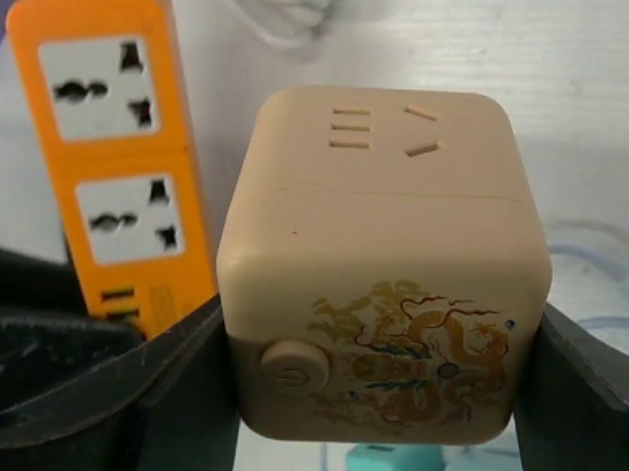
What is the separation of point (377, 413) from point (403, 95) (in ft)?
0.213

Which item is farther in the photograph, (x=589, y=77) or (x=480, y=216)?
(x=589, y=77)

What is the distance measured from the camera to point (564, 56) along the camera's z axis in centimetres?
22.0

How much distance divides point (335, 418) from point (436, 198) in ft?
0.151

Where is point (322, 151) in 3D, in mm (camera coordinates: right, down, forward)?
(2, -16, 119)

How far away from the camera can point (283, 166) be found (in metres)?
0.116

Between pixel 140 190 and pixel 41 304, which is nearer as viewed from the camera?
pixel 140 190

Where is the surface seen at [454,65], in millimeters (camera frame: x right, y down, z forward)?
(55, -67, 246)

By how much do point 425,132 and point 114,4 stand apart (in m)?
0.131

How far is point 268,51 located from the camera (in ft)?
0.979

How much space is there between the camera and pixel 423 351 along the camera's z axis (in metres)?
0.110

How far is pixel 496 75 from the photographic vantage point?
0.775 feet

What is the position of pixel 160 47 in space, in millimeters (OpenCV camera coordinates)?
(-50, -62, 216)

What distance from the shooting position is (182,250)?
25.1cm

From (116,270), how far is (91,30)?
0.292 feet

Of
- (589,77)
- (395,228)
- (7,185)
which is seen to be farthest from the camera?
(7,185)

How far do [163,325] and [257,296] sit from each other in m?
0.171

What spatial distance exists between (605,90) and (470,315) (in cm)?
14.8

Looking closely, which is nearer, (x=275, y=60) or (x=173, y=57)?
(x=173, y=57)

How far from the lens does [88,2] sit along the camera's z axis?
8.17 inches

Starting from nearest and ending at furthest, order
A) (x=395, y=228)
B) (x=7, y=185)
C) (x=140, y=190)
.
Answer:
1. (x=395, y=228)
2. (x=140, y=190)
3. (x=7, y=185)

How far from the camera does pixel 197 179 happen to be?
0.801ft

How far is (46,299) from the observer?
0.287m
